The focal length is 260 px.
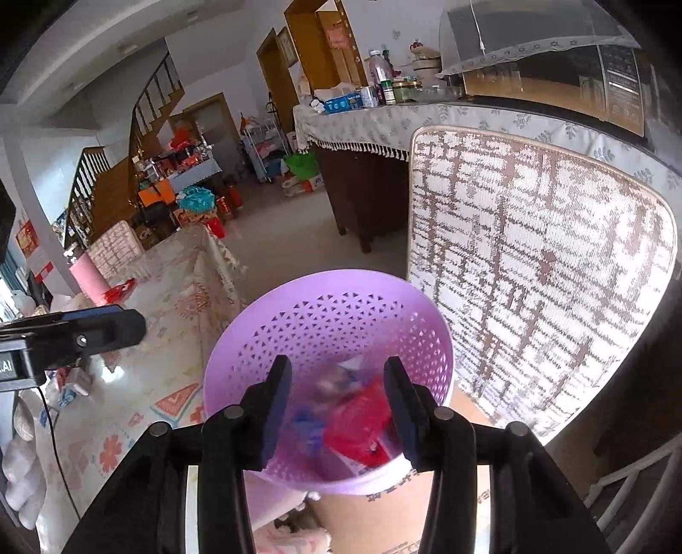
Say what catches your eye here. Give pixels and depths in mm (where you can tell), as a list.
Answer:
- basket (323,315): 312 mm
- cardboard box (383,511): 271 mm
- blurred red wrapper (362,421)

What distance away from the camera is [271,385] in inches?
3.83

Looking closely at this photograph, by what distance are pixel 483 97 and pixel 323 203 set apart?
2.117m

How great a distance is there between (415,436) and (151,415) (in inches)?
11.01

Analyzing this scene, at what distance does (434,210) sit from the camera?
1.235ft

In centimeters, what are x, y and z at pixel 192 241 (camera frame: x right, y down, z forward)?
(-34.3, -12.5, 54.8)

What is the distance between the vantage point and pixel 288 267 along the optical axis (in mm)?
1775

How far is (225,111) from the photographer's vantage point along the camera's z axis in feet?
11.874

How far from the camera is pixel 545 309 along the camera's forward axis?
9.81 inches

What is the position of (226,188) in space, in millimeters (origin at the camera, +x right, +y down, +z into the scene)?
(-1343, -1295, 2820)

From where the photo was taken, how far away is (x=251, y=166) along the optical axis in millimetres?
3922

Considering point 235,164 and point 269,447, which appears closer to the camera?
point 269,447

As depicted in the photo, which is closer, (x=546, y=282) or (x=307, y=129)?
(x=546, y=282)

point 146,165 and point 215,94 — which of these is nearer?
point 146,165

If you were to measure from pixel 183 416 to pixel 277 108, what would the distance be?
13.513ft

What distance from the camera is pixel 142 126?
299.3 centimetres

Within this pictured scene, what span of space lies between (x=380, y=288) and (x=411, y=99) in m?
0.875

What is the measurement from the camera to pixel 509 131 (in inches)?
16.10
